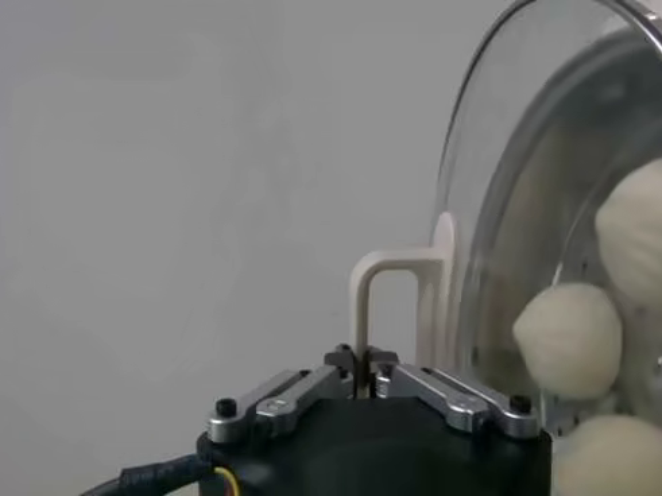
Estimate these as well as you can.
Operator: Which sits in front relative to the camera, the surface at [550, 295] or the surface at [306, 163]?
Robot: The surface at [550, 295].
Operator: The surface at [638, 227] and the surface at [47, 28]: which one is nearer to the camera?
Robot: The surface at [638, 227].
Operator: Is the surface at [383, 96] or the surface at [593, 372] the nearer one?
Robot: The surface at [593, 372].
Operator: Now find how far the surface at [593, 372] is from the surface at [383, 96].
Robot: Around 0.367 m.
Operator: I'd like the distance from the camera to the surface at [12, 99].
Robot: Around 0.520 m.
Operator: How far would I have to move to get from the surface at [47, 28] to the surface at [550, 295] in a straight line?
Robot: Around 0.594 m.
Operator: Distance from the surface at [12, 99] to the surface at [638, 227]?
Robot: Around 0.628 m.
